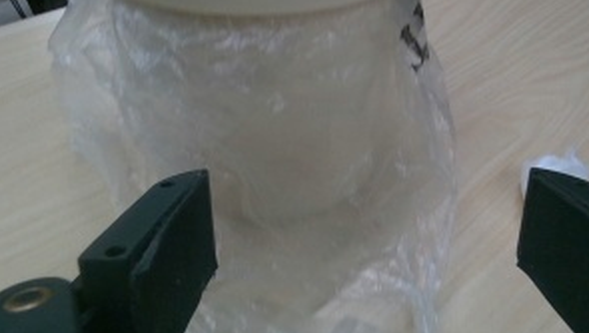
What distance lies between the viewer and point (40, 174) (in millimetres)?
273

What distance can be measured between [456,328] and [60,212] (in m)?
0.219

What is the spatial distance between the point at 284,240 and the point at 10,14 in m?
1.570

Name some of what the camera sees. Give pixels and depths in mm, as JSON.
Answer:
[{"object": "crinkled bag", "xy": [350, 310], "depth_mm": 203}, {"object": "jar", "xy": [282, 108], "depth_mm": 173}]

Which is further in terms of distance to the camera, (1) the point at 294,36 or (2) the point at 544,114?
(2) the point at 544,114

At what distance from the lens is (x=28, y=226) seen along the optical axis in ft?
0.807

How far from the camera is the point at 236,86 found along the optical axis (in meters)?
0.166

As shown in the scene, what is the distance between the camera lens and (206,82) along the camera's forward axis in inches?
6.55

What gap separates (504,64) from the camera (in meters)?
0.337

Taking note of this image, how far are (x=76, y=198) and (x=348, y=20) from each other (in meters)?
0.189

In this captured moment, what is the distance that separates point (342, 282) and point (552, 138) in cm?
17.9

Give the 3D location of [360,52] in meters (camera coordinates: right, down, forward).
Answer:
(0.027, -0.046, 0.172)

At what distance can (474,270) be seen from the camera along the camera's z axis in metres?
0.215

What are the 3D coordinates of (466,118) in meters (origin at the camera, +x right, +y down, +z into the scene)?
(0.120, -0.033, 0.294)

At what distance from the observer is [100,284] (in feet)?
0.218

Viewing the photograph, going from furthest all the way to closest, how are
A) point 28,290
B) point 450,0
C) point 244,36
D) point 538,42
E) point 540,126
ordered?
1. point 450,0
2. point 538,42
3. point 540,126
4. point 244,36
5. point 28,290

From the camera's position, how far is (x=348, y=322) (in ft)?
0.652

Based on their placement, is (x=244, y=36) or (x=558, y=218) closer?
(x=558, y=218)
